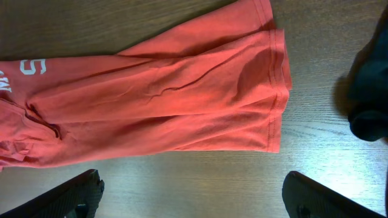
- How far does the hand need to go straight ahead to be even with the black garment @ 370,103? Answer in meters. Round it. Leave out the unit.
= 0.13
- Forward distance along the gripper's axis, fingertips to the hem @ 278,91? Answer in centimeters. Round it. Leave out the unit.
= 13
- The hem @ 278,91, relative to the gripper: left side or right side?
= right
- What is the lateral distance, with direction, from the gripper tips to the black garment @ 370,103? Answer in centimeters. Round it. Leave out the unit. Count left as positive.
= -20
